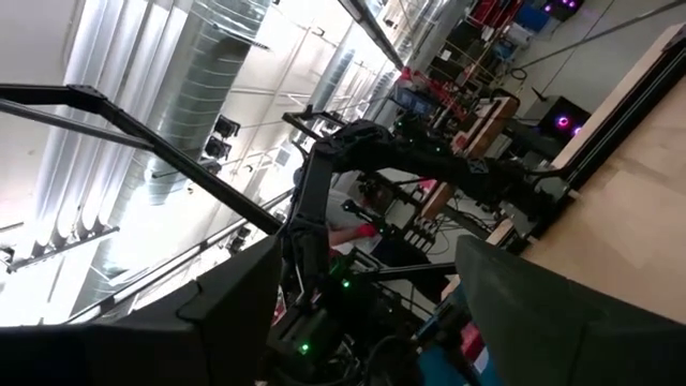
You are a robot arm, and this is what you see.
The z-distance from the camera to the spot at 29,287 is 222.5 cm.
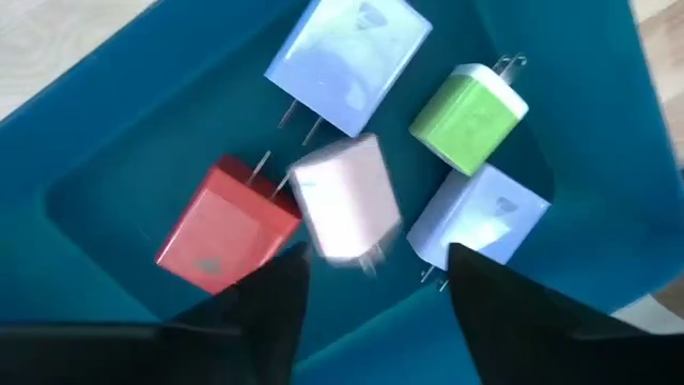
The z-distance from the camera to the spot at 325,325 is 21.7 cm.
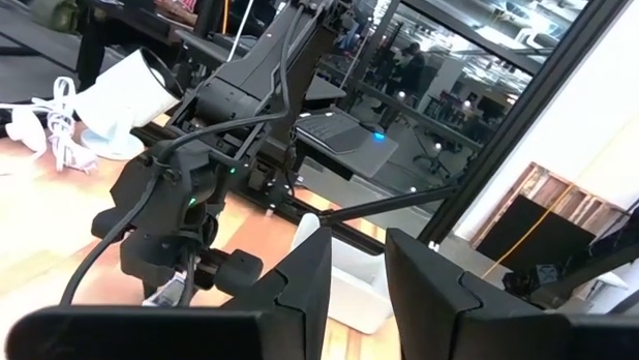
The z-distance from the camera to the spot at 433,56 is 337.8 cm.
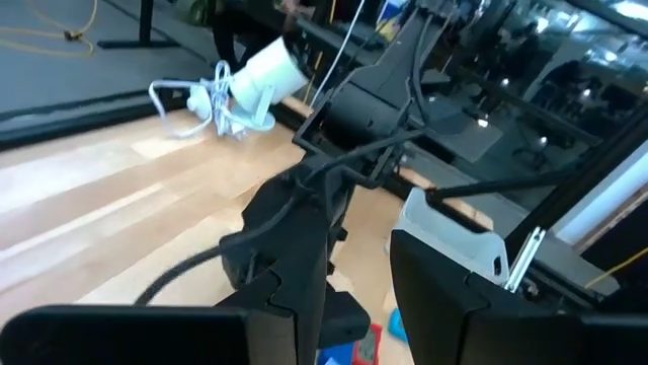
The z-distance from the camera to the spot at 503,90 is 321.9 cm.
